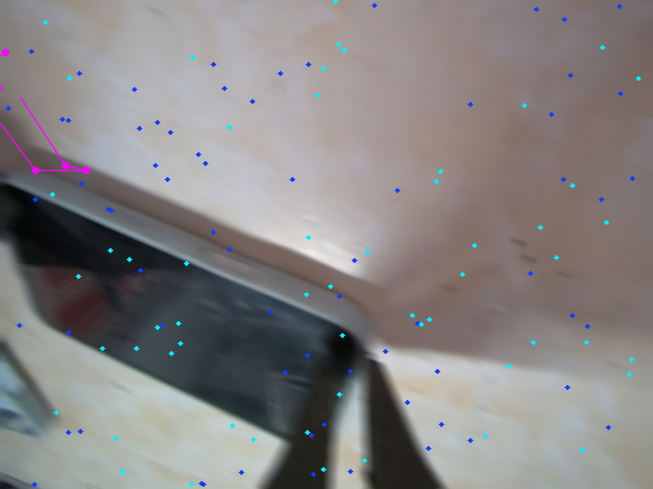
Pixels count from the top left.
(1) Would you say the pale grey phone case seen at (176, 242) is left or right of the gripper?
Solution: left
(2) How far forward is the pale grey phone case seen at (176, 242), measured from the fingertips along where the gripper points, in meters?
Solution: approximately 0.026 m
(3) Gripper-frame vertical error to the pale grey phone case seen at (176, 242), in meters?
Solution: 0.036 m up
